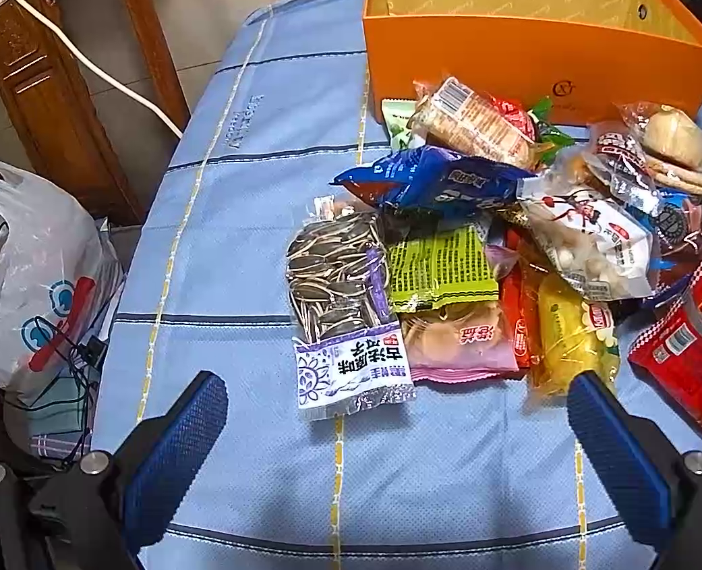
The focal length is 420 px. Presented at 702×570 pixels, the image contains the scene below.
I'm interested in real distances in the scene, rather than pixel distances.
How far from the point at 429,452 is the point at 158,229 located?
29.9cm

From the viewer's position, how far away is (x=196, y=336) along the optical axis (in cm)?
30.6

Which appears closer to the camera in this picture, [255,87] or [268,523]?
[268,523]

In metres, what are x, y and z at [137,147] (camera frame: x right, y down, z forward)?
(-0.471, -0.287, 0.785)

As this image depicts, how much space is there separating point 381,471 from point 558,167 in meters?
0.220

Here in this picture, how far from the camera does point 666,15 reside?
283 mm

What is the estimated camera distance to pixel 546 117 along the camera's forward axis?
1.006 ft

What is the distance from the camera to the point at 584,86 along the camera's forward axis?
0.287 m

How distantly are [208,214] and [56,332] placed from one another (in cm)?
36.6

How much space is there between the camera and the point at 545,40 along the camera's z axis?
0.257 metres

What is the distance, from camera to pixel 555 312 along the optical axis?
228 mm

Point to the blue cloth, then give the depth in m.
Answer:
[267,194], 0.353 m

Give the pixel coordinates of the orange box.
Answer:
[537, 52]

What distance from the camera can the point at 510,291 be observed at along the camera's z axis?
0.846 feet

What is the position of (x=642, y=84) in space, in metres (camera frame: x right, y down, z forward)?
(0.253, -0.176, 0.269)

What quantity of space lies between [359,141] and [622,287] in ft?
0.853

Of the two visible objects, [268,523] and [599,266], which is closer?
[599,266]

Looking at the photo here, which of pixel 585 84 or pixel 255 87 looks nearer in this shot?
pixel 585 84

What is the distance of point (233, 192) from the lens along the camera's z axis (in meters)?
0.361
